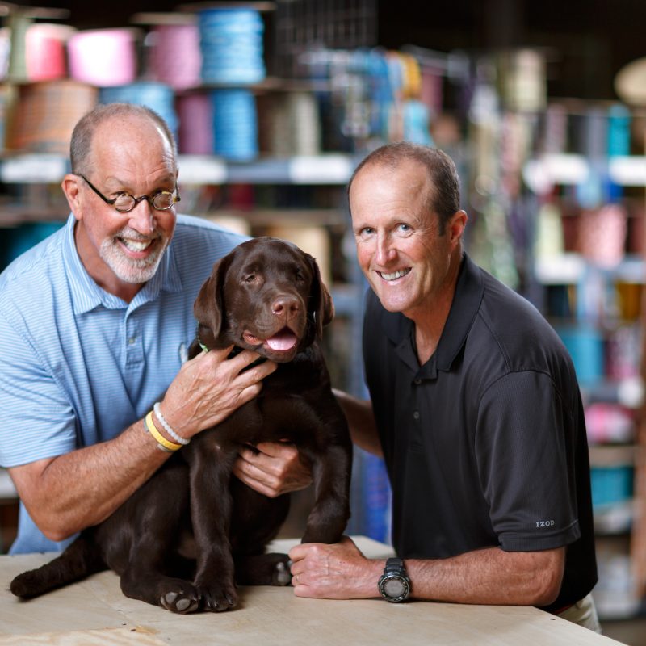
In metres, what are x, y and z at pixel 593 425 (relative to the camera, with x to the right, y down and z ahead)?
(1.53, 0.58, 5.29)

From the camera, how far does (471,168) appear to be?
16.6 ft

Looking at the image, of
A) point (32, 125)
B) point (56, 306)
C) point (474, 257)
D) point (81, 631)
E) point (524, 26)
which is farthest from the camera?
point (524, 26)

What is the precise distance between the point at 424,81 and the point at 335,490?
10.8 feet

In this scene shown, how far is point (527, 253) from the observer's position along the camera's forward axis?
5023mm

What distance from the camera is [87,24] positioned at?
6949 millimetres

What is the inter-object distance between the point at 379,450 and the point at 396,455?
1.07 feet

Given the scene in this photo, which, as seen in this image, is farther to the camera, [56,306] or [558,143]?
[558,143]

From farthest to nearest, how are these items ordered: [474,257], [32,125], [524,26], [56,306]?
[524,26] → [474,257] → [32,125] → [56,306]

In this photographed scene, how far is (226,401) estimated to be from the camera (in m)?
2.20

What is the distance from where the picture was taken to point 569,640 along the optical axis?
1824 millimetres

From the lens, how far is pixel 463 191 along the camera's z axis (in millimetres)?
5023

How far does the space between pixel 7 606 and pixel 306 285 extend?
0.99 meters

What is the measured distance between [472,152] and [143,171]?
3070mm

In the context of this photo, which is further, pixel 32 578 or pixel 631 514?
pixel 631 514

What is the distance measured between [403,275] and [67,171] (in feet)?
7.53

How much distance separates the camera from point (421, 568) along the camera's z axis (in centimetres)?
202

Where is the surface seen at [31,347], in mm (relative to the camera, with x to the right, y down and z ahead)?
(-742, 63, 2387)

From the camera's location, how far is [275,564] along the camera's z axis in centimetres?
223

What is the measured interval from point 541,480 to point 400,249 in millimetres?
616

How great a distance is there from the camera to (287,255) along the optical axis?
2242mm

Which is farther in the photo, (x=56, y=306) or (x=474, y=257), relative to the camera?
(x=474, y=257)

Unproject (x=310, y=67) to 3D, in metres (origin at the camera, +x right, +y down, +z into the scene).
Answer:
(-0.06, -1.24, 4.55)
